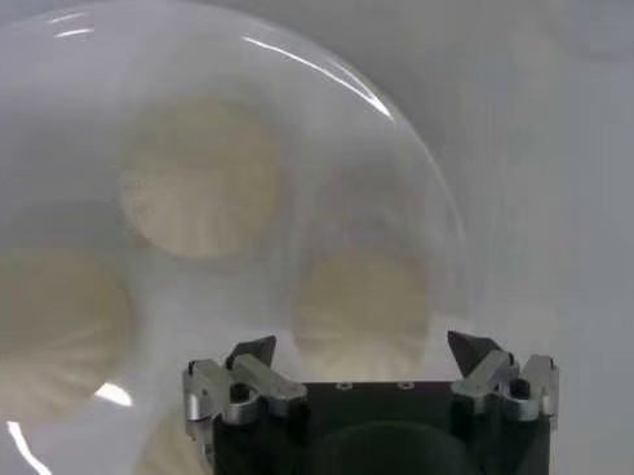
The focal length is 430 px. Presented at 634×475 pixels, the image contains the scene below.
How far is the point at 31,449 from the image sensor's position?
8.58 inches

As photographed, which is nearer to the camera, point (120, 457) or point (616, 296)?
point (120, 457)

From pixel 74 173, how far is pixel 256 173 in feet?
0.294

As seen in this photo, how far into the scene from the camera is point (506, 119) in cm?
28.8

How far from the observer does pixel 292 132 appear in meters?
0.240

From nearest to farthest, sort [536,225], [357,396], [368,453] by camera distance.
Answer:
[368,453] < [357,396] < [536,225]

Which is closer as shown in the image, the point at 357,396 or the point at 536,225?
the point at 357,396

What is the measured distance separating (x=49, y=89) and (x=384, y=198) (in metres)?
0.178

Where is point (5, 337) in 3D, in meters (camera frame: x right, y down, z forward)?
(-0.148, 0.048, 0.210)

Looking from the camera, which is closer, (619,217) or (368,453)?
(368,453)

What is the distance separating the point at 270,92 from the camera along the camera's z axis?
234mm

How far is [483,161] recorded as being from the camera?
284 mm

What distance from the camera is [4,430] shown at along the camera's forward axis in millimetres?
215

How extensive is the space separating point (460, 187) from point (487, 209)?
0.026 metres

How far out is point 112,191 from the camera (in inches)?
8.84

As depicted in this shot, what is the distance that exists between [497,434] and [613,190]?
0.264m

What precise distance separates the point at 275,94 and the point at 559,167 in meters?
0.211

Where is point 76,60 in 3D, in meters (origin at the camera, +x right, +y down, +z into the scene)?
(-0.115, -0.085, 0.212)

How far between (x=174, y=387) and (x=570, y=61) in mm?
344

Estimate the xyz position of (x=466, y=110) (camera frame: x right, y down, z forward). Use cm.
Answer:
(10.1, -8.5, 28.1)

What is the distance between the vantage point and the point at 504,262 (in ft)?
0.942

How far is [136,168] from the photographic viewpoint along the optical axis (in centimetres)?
22.6

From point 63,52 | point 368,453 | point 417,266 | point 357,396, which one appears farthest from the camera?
point 417,266
